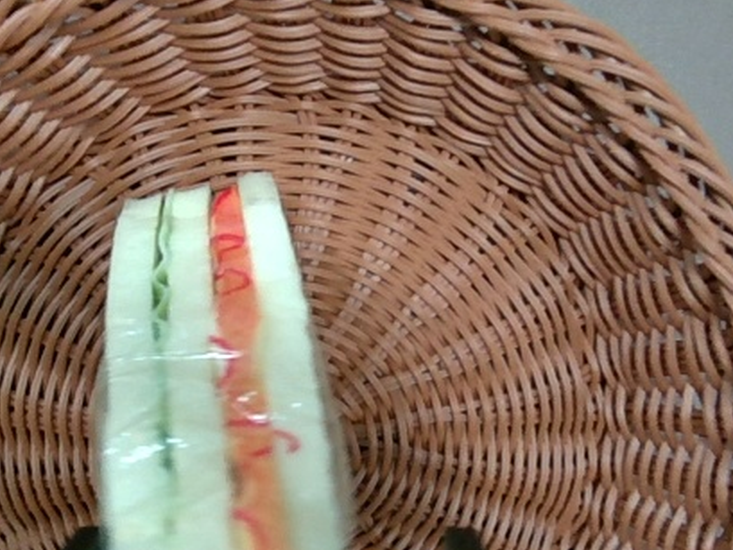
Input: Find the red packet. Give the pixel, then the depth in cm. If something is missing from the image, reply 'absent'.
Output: absent
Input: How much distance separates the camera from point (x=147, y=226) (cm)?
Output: About 18.9 cm
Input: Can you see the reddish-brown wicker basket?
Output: Yes
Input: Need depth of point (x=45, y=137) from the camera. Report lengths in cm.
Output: About 20.5 cm
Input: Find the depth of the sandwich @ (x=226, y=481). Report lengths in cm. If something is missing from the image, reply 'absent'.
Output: About 15.0 cm
